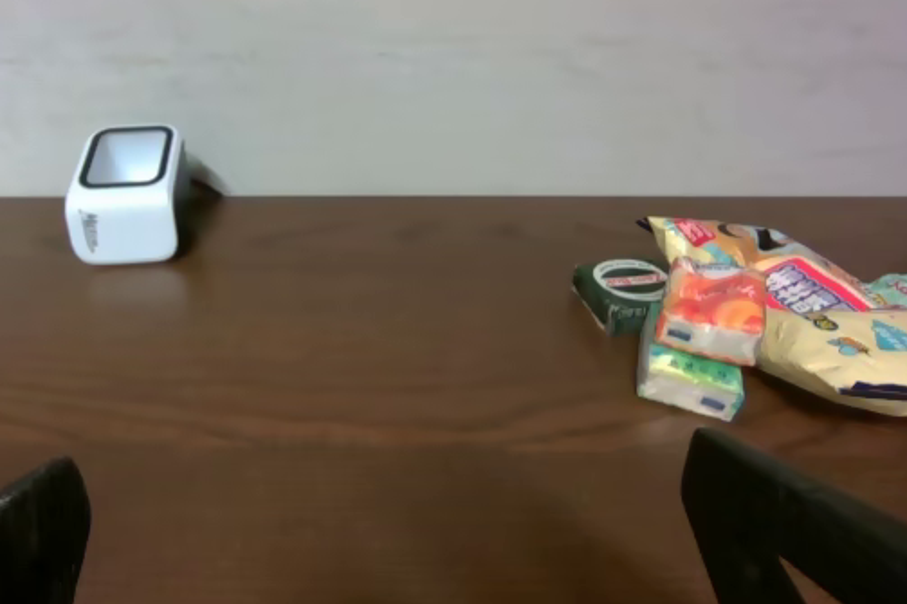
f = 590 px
How far does the arm still need to advance before the fingertips are even with the small green packet at (693, 383)? Answer in a sentence.
Answer:
The small green packet at (693, 383) lies ahead of the gripper tips, along the gripper axis, by 20.6 cm.
Does reaching the small green packet at (693, 383) mean moving the hand left or right? Answer in a sentence.
Answer:
To center on the small green packet at (693, 383), the arm must translate right.
